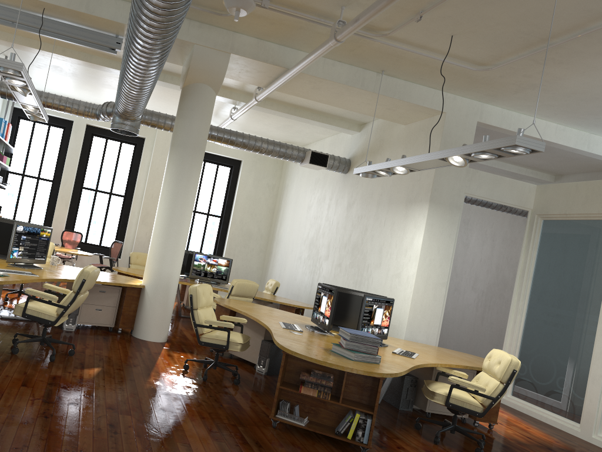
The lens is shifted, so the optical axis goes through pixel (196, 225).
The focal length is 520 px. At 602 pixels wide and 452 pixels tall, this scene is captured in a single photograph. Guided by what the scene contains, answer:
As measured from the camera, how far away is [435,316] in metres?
7.84

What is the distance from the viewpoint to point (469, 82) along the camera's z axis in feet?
24.0

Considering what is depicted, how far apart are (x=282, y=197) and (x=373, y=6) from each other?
923 cm

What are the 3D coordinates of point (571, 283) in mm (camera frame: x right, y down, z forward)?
(5264, 806, 7332)

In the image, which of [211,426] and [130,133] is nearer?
[211,426]

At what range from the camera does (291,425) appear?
4.85 m

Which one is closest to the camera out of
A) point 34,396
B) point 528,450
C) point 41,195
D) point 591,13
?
point 34,396

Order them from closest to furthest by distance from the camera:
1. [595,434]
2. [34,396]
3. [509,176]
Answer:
[34,396], [595,434], [509,176]

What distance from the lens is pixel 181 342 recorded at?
7640 millimetres

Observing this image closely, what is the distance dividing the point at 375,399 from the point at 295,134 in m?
8.72

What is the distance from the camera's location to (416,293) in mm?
7777

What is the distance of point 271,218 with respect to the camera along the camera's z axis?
14.6 meters

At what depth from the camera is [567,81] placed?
21.9ft

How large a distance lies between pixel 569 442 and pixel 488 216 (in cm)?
779

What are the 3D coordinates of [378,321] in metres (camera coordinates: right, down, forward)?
(2.12, 1.12, 6.09)

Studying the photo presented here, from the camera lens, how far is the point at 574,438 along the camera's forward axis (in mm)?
6628

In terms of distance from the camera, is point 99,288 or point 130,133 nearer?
point 99,288

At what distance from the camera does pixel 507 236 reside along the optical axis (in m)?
12.3

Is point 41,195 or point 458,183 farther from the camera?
point 41,195

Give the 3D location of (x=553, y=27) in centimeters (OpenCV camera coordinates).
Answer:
(375, -208, 548)

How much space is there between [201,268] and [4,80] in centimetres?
534

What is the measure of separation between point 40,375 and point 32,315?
2.31 ft

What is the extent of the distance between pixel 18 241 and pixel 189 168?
8.21 ft
